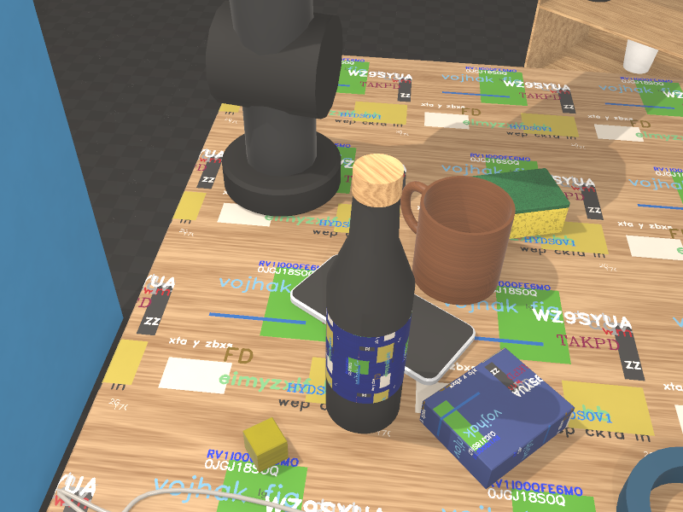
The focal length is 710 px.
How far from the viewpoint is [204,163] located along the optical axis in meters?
0.805

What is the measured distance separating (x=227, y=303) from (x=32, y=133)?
1.848 feet

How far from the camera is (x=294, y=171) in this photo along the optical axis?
2.404 ft

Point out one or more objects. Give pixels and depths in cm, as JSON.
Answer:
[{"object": "mug", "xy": [452, 253], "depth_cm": 61.1}, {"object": "bottle", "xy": [369, 304], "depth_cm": 45.3}, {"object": "box", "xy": [495, 416], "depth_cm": 53.2}]

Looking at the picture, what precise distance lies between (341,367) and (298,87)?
0.889ft

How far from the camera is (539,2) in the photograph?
143.7cm

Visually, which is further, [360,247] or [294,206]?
[294,206]

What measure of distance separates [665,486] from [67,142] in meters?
0.989

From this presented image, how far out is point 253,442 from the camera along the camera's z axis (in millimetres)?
515

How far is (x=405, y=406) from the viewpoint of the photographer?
57.0cm

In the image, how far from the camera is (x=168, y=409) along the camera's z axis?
564 millimetres

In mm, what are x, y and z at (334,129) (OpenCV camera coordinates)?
(-9, -154, 861)

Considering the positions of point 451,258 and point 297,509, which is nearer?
point 297,509

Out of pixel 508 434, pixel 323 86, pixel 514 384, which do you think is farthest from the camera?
pixel 323 86

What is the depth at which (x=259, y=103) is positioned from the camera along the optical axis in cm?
67.2

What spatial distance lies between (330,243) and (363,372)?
233 millimetres

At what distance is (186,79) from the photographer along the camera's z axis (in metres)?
2.172

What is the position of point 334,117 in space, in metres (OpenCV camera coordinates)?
(-0.009, -0.172, 0.880)
